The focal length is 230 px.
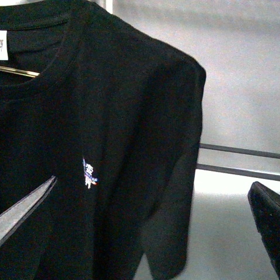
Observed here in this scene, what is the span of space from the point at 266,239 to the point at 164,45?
202 millimetres

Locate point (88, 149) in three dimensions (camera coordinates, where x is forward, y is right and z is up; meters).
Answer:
(0.259, -0.057, -0.010)

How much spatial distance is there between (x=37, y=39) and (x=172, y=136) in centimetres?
17.6

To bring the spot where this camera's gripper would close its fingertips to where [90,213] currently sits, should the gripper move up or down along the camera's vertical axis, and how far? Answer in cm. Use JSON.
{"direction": "down", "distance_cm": 7.3}

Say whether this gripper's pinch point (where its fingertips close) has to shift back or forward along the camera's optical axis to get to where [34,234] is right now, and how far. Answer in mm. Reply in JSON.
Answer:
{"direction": "back", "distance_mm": 24}

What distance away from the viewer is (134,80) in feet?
0.775

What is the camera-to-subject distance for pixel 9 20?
0.235 metres

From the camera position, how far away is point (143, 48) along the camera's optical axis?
234 mm

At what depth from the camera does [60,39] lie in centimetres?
23.9

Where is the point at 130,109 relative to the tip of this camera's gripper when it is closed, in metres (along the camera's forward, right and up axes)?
(0.144, -0.016, 0.051)

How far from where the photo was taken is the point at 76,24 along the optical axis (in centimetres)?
22.7

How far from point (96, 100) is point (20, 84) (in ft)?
0.251

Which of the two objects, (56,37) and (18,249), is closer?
(18,249)

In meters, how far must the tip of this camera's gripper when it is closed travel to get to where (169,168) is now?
0.170

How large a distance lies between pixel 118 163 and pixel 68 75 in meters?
0.110

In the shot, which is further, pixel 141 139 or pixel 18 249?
pixel 141 139

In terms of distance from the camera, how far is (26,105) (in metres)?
0.237

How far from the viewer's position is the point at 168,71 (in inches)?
9.38

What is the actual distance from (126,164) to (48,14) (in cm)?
18.2

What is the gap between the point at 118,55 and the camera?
0.235m

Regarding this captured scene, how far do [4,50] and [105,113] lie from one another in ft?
0.411

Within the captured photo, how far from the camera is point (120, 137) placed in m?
0.257

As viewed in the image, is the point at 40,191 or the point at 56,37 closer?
the point at 40,191

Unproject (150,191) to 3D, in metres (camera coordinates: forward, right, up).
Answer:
(0.279, 0.013, -0.061)

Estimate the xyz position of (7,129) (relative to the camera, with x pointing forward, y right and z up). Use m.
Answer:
(0.246, -0.143, 0.011)
